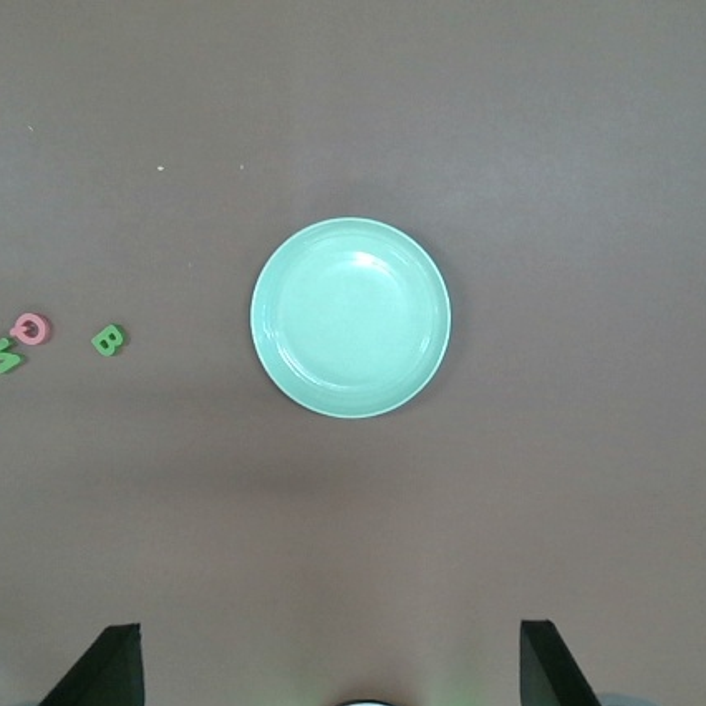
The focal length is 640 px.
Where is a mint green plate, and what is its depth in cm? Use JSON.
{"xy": [348, 299], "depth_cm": 65.4}
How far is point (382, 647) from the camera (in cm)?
73.5
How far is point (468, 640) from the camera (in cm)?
73.0
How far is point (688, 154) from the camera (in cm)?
62.0
